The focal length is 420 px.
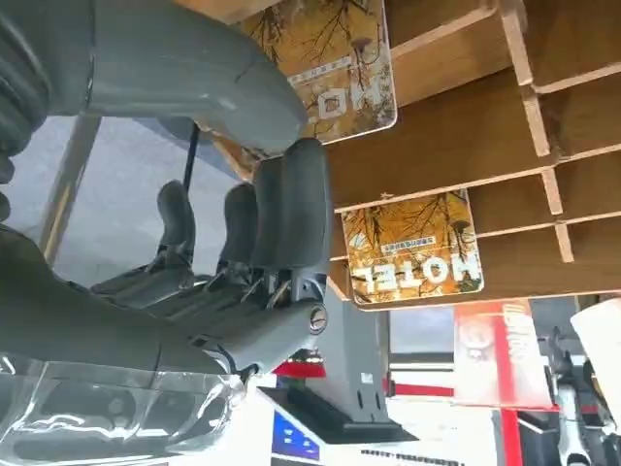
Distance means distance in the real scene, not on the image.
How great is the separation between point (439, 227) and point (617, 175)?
61 mm

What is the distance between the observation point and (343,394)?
122.0cm

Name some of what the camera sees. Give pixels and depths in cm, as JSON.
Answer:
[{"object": "card printed HOTEL", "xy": [412, 248], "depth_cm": 17.6}]

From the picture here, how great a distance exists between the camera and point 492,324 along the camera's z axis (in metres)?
0.392

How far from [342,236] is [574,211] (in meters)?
0.093

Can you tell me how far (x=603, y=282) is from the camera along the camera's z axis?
158 millimetres

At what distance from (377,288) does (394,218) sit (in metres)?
0.031

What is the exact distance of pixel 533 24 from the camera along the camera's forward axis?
0.129 metres

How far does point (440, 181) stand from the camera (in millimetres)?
152

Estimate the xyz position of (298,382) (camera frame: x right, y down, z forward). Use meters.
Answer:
(-0.041, 0.485, 1.359)

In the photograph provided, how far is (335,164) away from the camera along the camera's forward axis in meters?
0.182

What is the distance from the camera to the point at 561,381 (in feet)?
6.007

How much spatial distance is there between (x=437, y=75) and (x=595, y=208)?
0.234 ft

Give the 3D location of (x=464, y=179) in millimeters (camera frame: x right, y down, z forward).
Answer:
(53, -19, 147)

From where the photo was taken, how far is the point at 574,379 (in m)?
1.815
